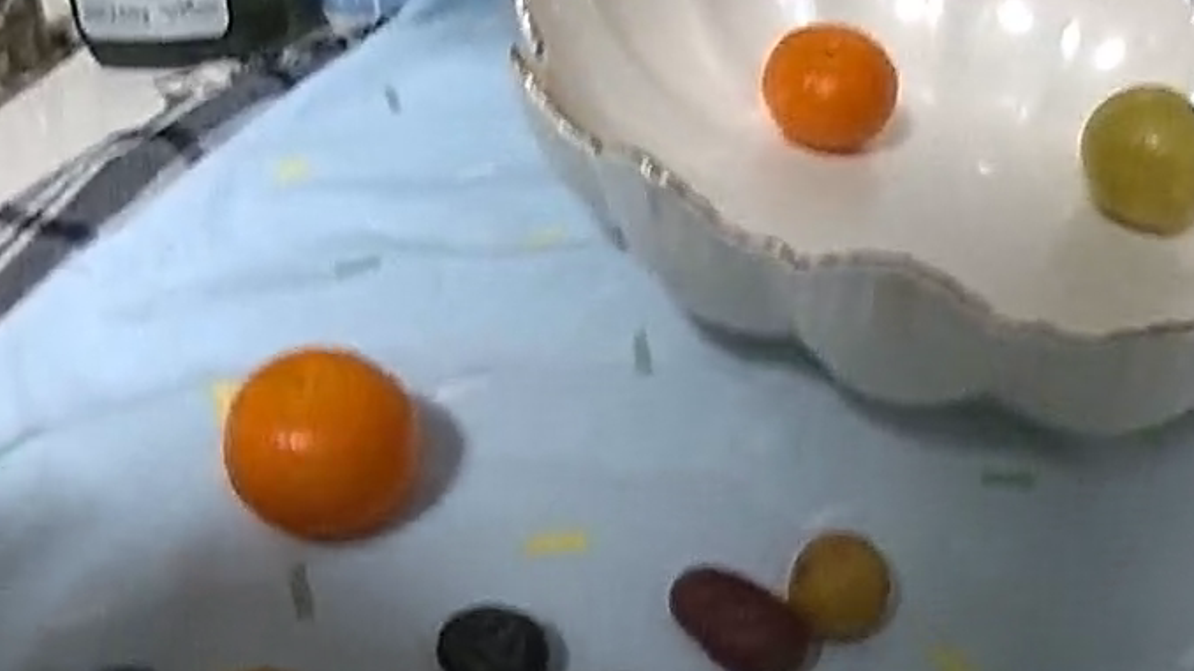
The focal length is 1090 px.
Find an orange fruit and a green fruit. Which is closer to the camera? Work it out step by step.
Orange fruit: pixel (317, 430), depth ~ 23.0 cm
Green fruit: pixel (1150, 145), depth ~ 30.9 cm
Comparison: 23.0 < 30.9
Answer: orange fruit
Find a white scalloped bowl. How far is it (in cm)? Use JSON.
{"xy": [641, 104], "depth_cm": 35.2}
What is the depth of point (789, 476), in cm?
25.9
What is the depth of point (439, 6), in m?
0.437
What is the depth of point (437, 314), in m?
0.299
